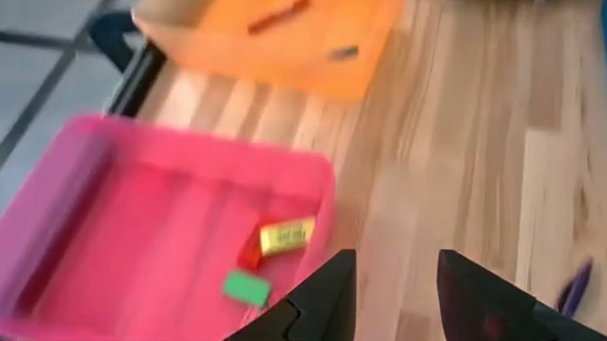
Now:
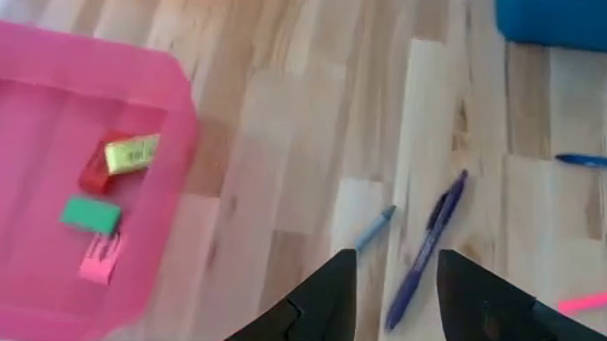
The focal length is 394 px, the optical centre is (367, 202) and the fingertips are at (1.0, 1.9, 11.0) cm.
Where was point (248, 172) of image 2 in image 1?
[377, 254]
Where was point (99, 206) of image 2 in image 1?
[253, 280]
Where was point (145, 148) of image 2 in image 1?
[292, 231]
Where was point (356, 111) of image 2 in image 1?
[476, 199]
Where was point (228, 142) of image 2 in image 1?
[359, 225]
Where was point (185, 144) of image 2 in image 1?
[325, 228]
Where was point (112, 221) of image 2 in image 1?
[264, 295]
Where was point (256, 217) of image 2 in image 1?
[385, 296]
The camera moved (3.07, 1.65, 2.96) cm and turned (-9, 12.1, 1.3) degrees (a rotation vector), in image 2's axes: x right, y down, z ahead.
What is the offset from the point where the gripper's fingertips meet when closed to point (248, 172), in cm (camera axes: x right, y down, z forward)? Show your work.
In image 1: (377, 254)
Lens distortion: small
Corrected for the turn = (377, 254) rotated by (9, -12.1, -1.3) degrees = (294, 193)
Disparity in x = 294 − 248 = 46 px
Pixels from centre = 294 − 367 = -73 px
Depth = (focal length × move right − pixels from centre × move ahead) / disparity = (394 × 3.07 − (-73) × 2.96) / 46 = (1209.58 − (-216.08)) / 46 = 1425.66 / 46 = 31.0 cm
Right of the camera = (x − centre x) × depth / focal length = (248 − 367) × 31.0 / 394 = -9.4 cm
Down from the camera = (y − centre y) × depth / focal length = (172 − 202) × 31.0 / 394 = -2.4 cm
From the fingertips = (right, down, depth) − fingertips = (-9.4, -2.4, 31.0) − (1.0, 1.9, 11.0) = (-10.4, -4.3, 20.0) cm
Would closing now pinch that exact spot? no
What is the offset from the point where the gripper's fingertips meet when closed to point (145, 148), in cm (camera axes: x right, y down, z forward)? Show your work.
In image 1: (292, 231)
Lens distortion: small
Corrected for the turn = (292, 231) rotated by (9, -12.1, -1.3) degrees = (201, 171)
Disparity in x = 201 − 145 = 56 px
Pixels from centre = 201 − 367 = -166 px
Depth = (focal length × move right − pixels from centre × move ahead) / disparity = (394 × 3.07 − (-166) × 2.96) / 56 = (1209.58 − (-491.36)) / 56 = 1700.94 / 56 = 30.4 cm
Right of the camera ≈ -17.3 cm
Down from the camera ≈ -4.2 cm
From the fingertips = (right, down, depth) − fingertips = (-17.3, -4.2, 30.4) − (1.0, 1.9, 11.0) = (-18.3, -6.1, 19.4) cm
Would closing now pinch that exact spot? no
